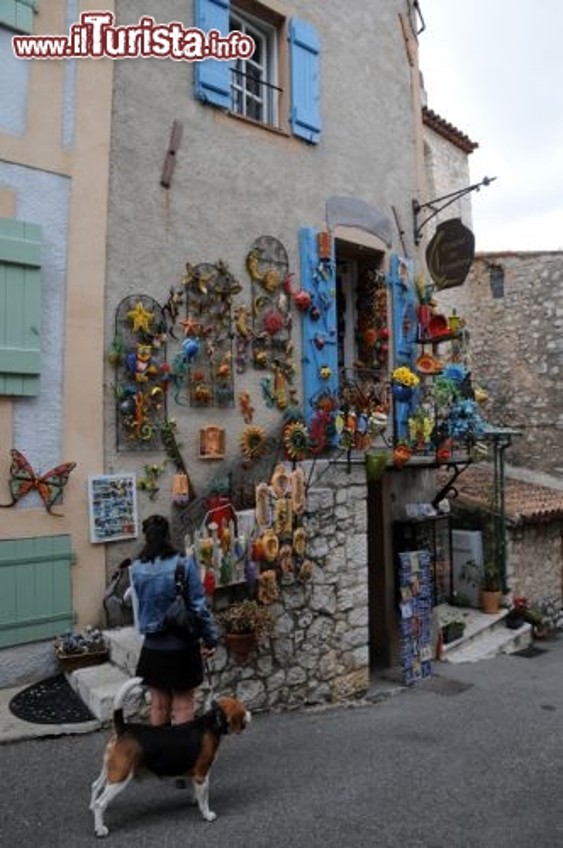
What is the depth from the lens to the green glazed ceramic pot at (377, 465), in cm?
655.1
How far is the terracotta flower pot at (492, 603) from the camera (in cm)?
1014.1
